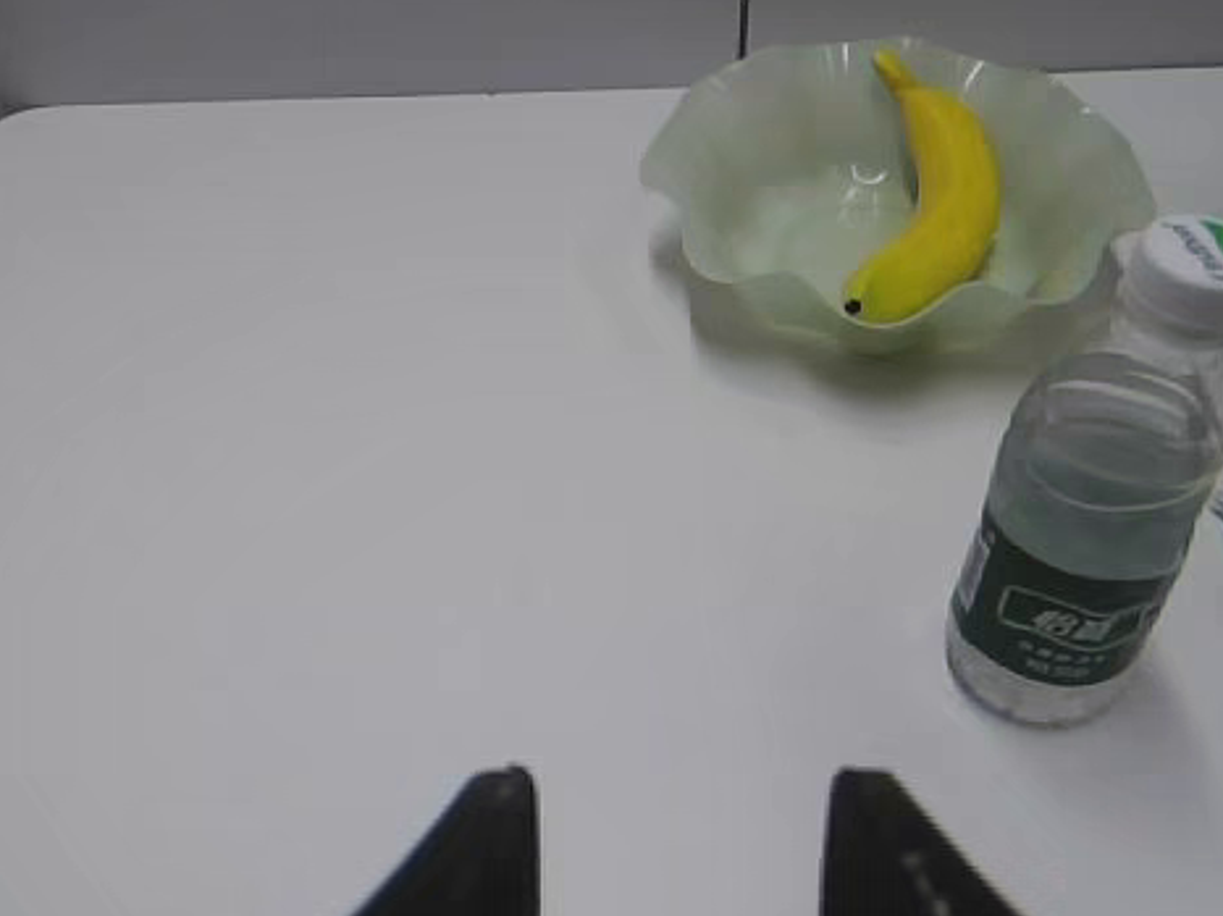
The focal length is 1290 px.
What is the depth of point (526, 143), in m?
0.669
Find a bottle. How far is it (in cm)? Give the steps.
Location: (1116, 444)
Edge pixels: (1011, 425), (1202, 506)
Apparent size = sqrt((1202 - 1011)**2 + (506 - 425)**2) = 207 px
Real size ~ 5.4 cm
Distance from the camera = focal length * real size / apparent size = 1290 * 5.4 / 207 = 33.7 cm
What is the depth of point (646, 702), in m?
0.427
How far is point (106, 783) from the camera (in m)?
0.407
